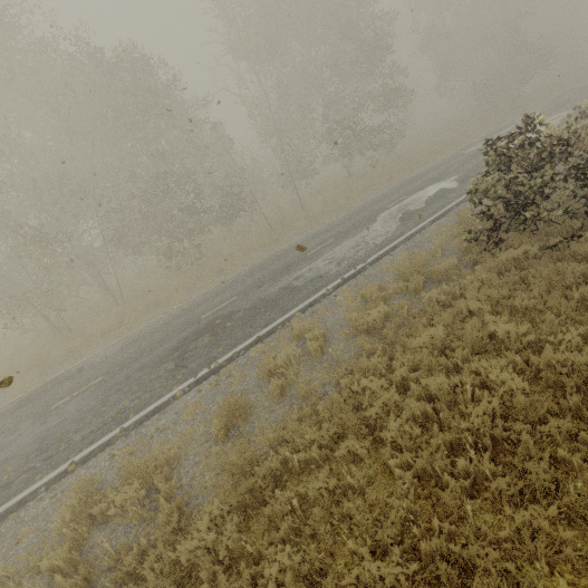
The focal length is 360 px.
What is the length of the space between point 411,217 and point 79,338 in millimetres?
15311

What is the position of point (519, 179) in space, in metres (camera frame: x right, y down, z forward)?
(5.10, -2.60, 7.64)

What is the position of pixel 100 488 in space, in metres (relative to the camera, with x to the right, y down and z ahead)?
(-3.73, 3.77, 7.38)

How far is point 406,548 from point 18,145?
22.1 metres

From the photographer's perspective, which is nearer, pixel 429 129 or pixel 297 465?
pixel 297 465

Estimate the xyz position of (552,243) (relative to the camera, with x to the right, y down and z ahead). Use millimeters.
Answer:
(6313, -1227, 8250)

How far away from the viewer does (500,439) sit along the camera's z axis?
469 centimetres

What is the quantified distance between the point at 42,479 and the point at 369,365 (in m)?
7.44

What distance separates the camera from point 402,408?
5783 millimetres

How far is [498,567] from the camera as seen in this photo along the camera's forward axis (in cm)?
317

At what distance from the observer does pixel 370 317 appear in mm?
8045

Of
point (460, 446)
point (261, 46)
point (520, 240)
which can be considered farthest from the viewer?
point (261, 46)

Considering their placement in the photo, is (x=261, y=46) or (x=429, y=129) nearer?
(x=261, y=46)

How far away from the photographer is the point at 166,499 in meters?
6.35

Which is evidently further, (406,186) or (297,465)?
(406,186)

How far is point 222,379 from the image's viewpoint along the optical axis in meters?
9.17

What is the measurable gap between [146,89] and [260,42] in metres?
8.50

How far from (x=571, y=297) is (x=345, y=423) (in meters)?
4.88

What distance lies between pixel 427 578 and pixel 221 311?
10.1 meters

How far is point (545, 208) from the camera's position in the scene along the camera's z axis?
7739 mm

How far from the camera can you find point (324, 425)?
6.13 m

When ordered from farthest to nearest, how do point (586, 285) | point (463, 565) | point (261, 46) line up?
point (261, 46) > point (586, 285) > point (463, 565)

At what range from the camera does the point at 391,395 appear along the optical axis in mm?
5724
